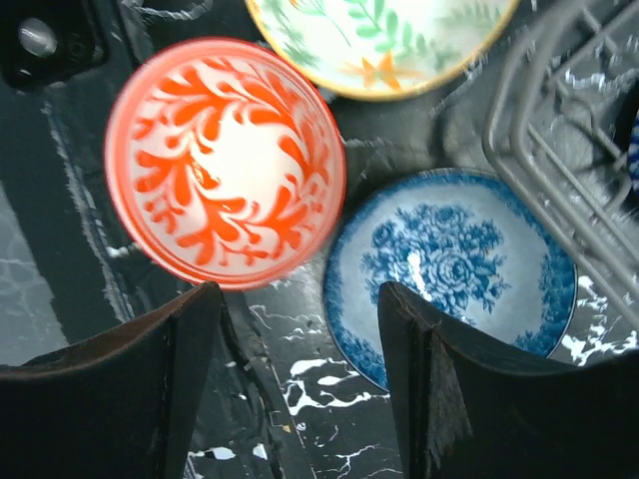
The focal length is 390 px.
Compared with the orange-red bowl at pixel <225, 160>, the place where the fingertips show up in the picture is lower.
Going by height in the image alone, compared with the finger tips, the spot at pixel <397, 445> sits lower.
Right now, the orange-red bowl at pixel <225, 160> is 11.0 cm from the gripper tips.
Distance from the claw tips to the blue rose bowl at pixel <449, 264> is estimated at 11.4 cm.
